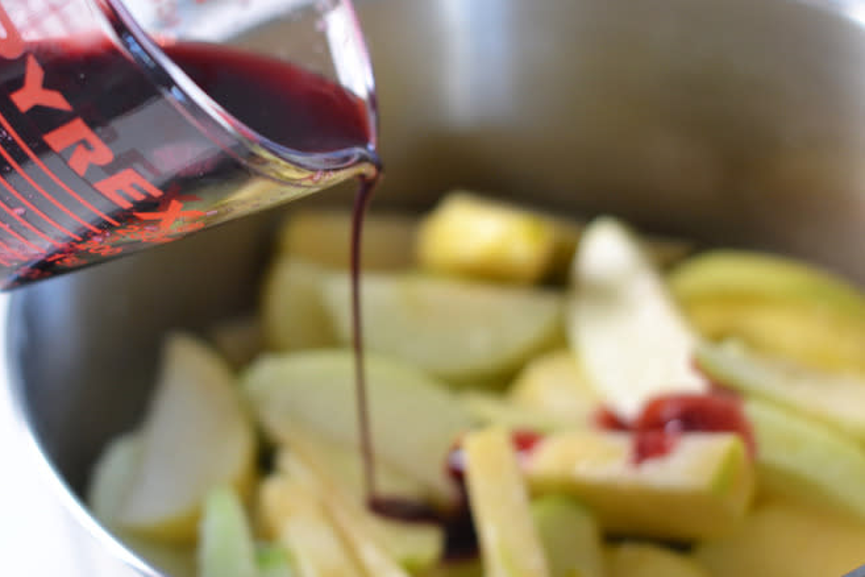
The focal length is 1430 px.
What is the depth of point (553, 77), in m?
0.40
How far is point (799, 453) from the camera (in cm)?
32.8
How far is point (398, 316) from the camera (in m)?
0.39
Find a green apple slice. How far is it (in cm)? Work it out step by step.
Pixel: (448, 323)
Edge pixels: (327, 307), (558, 333)
Size in the image = sqrt((558 - 327)^2 + (333 - 307)^2) = 232 px
Real size: about 6.3 cm
Depth = focal length * real size / size in the image = 1430 * 6.3 / 232 = 38.8 cm
